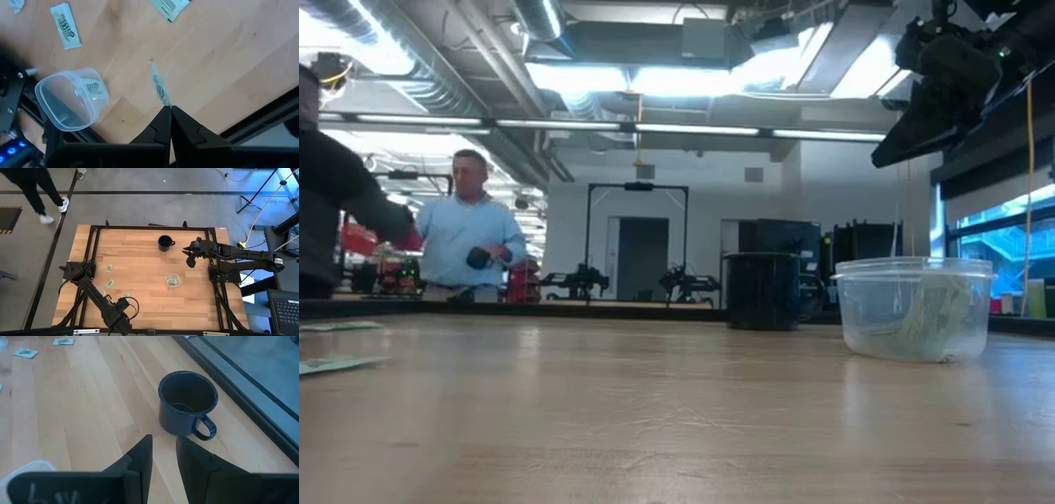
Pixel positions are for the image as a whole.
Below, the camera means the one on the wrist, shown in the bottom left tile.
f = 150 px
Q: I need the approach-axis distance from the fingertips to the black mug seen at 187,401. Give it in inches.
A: 9.1 in
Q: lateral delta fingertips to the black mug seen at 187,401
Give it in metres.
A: 0.071 m right
